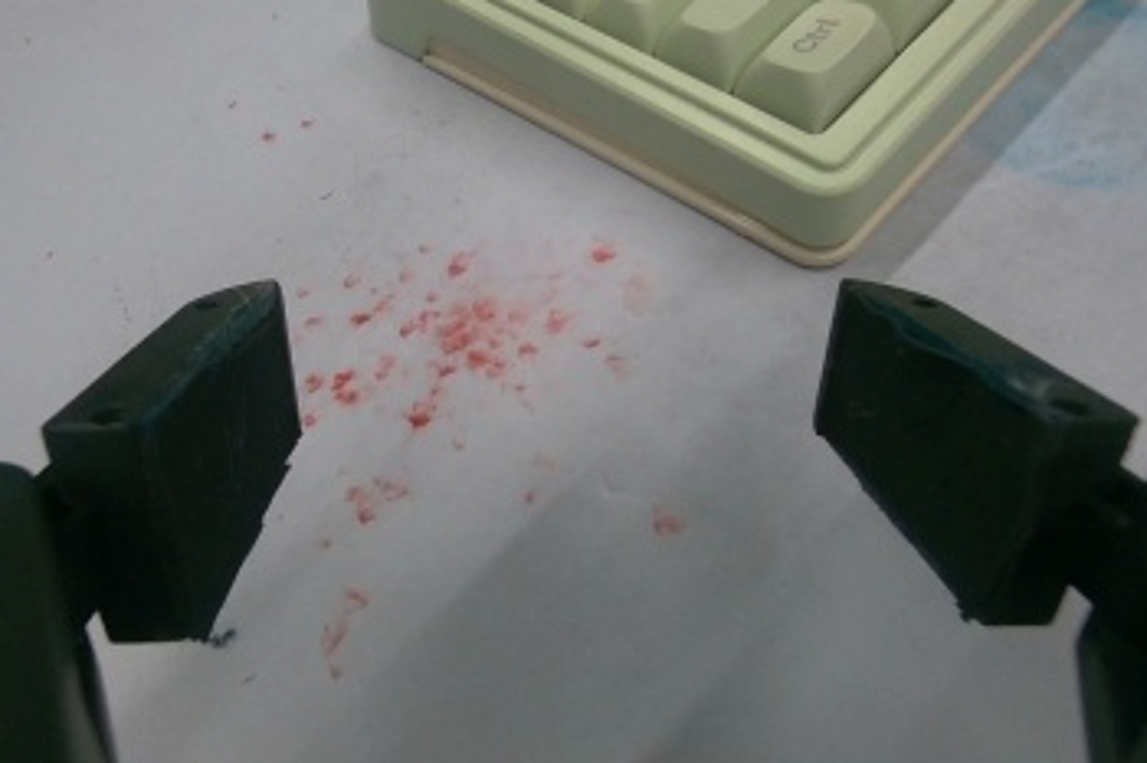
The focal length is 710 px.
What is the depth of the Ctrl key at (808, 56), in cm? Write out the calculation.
Actual size ≈ 1.7 cm
Endpoints: (784, 31), (853, 101)
Apparent size = √((853 - 784)² + (101 - 31)²) = 98 px
Distance from the camera = focal length · actual size / apparent size = 710 · 1.7 / 98 = 12.3 cm
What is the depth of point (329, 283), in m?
0.166
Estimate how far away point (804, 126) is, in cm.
12.2
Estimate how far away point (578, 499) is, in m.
0.125
